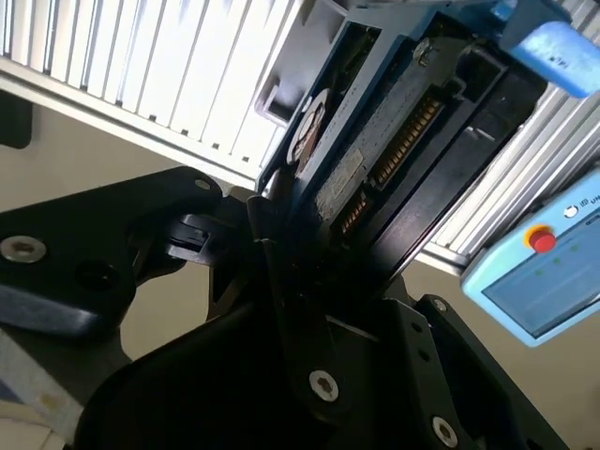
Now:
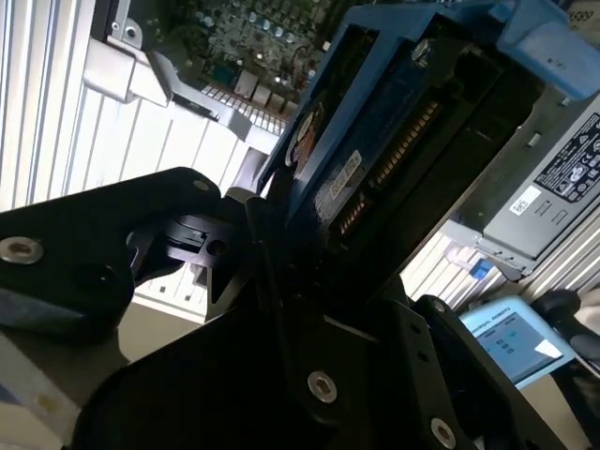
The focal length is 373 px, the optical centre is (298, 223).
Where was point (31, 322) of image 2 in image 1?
on the gripper
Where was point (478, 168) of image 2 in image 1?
on the gripper
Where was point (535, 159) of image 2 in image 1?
out of view
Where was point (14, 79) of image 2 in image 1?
out of view
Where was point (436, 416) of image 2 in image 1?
on the gripper
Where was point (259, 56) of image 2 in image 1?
out of view
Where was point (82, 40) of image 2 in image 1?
out of view
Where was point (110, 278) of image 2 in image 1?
on the gripper
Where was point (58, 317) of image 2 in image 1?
on the gripper
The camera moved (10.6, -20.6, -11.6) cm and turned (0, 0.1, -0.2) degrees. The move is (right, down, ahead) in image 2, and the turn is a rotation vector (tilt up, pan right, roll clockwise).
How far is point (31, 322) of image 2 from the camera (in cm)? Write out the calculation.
In image 1: it moves with the camera, so can't triangulate
Depth ~ 6.1 cm
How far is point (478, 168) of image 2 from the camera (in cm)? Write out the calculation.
In image 1: it moves with the camera, so can't triangulate
Depth ~ 8.7 cm
